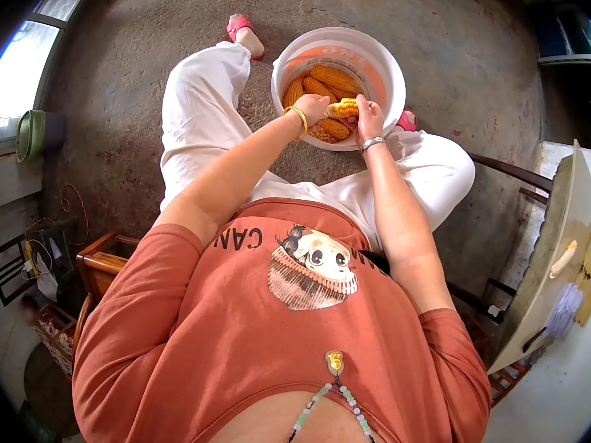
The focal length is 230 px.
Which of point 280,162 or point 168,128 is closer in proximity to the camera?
point 168,128

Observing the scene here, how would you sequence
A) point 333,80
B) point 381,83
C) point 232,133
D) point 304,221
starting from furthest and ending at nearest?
point 333,80 > point 381,83 > point 232,133 > point 304,221

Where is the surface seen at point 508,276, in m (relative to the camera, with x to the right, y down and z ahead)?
(1.501, 0.386, 1.043)

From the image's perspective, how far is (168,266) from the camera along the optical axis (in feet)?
0.626

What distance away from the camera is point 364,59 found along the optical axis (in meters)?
0.483

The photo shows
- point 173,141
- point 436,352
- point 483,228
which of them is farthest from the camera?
point 483,228

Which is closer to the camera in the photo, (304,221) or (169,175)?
(304,221)

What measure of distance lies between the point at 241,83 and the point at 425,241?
599mm

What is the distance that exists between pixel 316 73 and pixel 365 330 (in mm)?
681

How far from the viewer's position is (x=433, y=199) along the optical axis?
14.60 inches

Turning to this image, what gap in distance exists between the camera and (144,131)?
27.93 inches

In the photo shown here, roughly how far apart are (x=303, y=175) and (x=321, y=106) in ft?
1.504

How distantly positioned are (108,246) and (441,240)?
5.310 feet

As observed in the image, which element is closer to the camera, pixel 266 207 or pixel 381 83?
pixel 266 207

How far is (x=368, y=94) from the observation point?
0.613m

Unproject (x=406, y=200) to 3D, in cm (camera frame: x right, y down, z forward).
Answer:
(18.9, -3.6, 35.6)

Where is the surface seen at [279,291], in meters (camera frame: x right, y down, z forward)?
(-0.014, 0.061, 0.193)

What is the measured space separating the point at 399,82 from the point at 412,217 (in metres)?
0.343

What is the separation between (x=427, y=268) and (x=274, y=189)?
27.1cm

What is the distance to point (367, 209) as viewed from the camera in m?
0.424

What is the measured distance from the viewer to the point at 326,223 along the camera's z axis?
33.1 cm

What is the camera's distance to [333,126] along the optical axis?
670mm

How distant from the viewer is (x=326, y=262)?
0.779 feet
